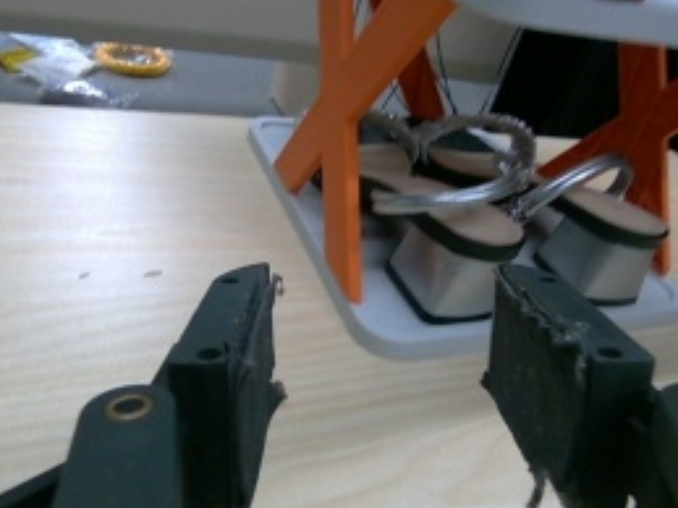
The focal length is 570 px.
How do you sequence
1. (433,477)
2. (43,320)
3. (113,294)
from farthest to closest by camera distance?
(113,294), (43,320), (433,477)

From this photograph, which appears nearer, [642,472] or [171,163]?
[642,472]

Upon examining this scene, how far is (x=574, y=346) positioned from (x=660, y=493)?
20 mm

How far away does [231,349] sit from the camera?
2.97 inches

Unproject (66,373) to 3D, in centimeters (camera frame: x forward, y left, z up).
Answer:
(23.0, 11.2, -4.9)

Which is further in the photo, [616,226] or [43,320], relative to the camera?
[616,226]

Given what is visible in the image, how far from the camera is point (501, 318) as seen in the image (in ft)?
0.324

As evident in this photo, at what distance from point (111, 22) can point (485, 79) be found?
111.9 centimetres

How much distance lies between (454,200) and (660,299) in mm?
202

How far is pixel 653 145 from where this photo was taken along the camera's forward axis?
38.7 centimetres

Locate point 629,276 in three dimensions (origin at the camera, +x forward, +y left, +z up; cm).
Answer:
(33.1, -17.0, -1.3)

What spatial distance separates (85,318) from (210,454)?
208mm

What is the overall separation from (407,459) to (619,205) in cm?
21.1

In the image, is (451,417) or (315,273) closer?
(451,417)

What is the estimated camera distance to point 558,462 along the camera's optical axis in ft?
0.256

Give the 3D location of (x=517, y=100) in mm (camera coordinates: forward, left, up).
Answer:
(1538, -479, 411)

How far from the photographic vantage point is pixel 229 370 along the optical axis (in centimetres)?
7.2

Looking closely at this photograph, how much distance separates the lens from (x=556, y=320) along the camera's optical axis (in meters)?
0.083

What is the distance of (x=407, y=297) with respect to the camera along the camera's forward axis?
30.6 centimetres

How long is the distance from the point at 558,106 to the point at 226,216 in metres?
1.288

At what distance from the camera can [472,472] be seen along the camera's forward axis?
234mm

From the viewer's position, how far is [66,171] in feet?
1.166

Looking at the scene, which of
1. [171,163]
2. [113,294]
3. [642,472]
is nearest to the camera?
[642,472]
